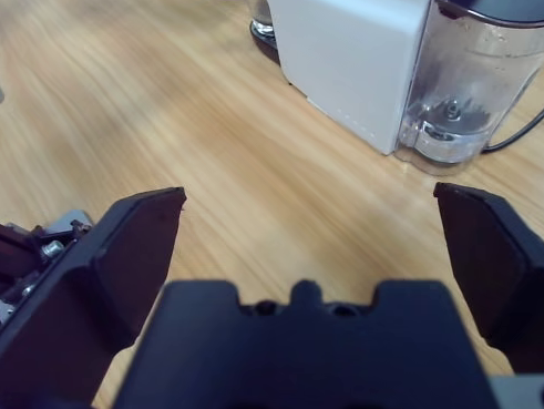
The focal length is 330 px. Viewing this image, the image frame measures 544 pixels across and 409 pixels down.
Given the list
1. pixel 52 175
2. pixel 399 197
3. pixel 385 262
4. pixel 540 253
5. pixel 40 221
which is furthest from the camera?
pixel 52 175

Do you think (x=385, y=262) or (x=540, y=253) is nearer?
(x=540, y=253)

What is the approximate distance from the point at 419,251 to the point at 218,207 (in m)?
0.200

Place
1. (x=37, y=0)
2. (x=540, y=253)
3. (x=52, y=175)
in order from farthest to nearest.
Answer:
(x=37, y=0), (x=52, y=175), (x=540, y=253)

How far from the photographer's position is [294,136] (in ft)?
1.215

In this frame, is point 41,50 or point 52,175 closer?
point 52,175

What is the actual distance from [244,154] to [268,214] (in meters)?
0.081

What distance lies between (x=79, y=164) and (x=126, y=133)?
6.4 centimetres

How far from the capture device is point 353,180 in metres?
0.331

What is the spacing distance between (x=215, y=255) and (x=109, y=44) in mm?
386

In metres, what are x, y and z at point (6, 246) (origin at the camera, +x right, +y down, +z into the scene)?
(-0.208, 0.033, 0.277)

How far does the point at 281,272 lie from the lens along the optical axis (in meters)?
0.301

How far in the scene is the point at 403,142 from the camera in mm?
311

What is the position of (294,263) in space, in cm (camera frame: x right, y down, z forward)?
(2.1, 5.4, 30.3)

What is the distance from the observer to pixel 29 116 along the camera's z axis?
464 millimetres

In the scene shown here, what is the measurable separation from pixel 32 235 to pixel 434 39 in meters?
0.364

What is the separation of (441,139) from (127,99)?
0.382 metres

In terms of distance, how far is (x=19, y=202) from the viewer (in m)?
0.398

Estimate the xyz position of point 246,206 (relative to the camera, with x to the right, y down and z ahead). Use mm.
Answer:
(-26, 2, 340)

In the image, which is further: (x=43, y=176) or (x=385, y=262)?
(x=43, y=176)

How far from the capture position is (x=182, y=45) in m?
0.479

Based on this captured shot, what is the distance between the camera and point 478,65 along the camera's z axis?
200 mm

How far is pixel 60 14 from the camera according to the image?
572 millimetres
